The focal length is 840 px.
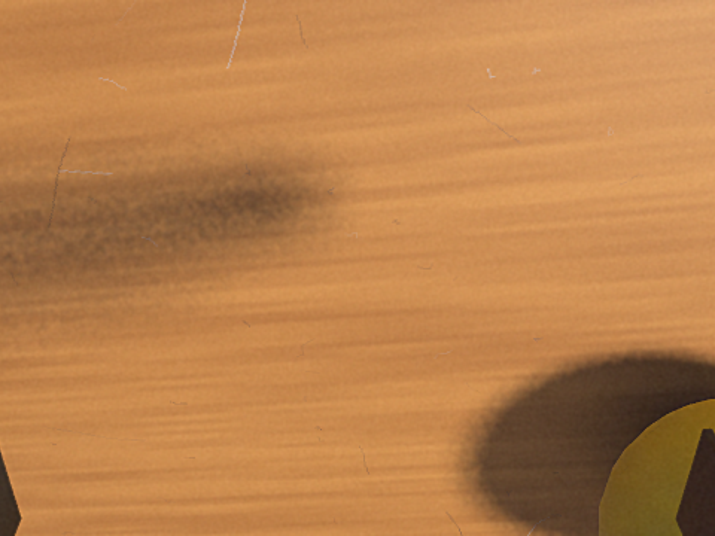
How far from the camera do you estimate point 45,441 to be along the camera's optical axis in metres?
0.224

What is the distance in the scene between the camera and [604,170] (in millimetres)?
182

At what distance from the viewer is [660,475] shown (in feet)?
0.599

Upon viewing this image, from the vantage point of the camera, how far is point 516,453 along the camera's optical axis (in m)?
0.225

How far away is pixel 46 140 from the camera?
0.177 m

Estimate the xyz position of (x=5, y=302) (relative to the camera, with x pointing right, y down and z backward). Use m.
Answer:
(-0.085, 0.008, -0.200)

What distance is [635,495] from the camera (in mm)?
186

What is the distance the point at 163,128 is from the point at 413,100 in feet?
0.173

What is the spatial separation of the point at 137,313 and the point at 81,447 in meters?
0.050

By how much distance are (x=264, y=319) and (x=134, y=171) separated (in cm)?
4.7

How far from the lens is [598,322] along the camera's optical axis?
0.665 feet

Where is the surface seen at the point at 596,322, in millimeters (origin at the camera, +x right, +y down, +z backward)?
(56, 13, -203)

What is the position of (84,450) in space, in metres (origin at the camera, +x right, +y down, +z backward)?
(-0.074, 0.050, -0.225)

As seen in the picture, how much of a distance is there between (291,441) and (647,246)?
4.01 inches

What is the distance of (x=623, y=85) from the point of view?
17.2 centimetres

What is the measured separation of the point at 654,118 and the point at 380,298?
0.071 meters

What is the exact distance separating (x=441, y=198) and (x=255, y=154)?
4.2 centimetres

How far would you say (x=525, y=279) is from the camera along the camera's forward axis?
0.644 feet
